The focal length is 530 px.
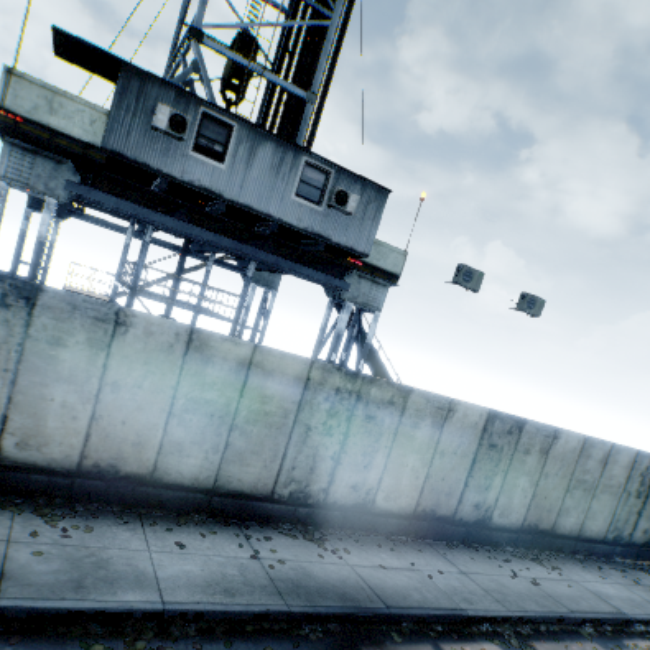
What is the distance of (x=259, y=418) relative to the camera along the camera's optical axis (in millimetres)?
9952

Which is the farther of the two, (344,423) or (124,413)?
(344,423)

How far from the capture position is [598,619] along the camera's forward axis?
10577mm

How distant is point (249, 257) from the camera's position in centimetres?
1591

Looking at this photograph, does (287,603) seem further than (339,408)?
No

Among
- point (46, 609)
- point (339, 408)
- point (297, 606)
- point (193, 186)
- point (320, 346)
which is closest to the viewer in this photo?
point (46, 609)

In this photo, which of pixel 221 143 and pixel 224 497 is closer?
pixel 224 497

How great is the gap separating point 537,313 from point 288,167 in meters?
9.18

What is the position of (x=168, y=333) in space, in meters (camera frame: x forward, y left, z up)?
(9.05, 2.68, -0.19)

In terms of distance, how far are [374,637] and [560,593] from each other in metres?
5.97

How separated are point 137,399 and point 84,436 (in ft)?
3.43

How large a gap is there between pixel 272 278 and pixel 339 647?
62.6 ft

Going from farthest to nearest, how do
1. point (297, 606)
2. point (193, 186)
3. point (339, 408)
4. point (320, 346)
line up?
1. point (320, 346)
2. point (193, 186)
3. point (339, 408)
4. point (297, 606)

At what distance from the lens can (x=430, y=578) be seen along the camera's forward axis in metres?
9.86

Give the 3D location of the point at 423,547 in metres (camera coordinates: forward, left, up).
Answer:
(11.58, -2.27, -5.13)

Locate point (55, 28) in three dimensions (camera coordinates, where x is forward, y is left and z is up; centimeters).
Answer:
(1094, 525, 566)

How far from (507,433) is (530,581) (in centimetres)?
343

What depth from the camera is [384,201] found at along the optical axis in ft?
47.8

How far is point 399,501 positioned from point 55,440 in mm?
7243

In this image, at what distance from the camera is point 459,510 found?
12.5m

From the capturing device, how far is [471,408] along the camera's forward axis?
12.2 m

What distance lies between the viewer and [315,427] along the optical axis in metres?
10.5

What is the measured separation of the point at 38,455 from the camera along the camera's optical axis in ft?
27.5
